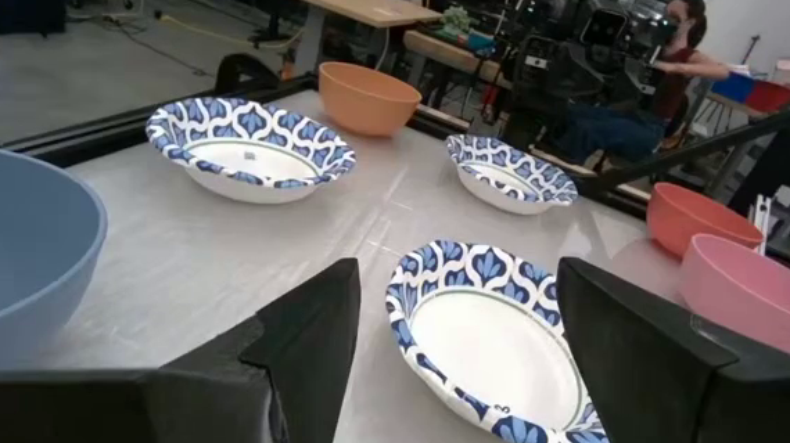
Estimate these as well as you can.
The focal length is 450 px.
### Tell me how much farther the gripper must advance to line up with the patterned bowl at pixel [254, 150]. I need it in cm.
Approximately 39.3 cm.

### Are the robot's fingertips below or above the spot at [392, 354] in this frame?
The robot's fingertips appear above the spot at [392, 354] in the frame.

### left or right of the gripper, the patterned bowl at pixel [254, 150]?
Going by the photo, left.

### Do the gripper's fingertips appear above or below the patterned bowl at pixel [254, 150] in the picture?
In the picture, the gripper's fingertips are below the patterned bowl at pixel [254, 150].

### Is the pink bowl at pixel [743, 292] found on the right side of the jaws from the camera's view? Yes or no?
yes

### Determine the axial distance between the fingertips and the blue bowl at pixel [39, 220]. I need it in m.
About 0.127 m, forward only.

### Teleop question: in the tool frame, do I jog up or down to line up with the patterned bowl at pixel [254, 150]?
Go down.

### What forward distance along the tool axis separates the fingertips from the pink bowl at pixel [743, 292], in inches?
Around 10.1 in to go.

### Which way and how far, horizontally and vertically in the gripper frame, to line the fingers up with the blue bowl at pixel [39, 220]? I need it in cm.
Move the gripper 21.7 cm to the left and 3.7 cm down.

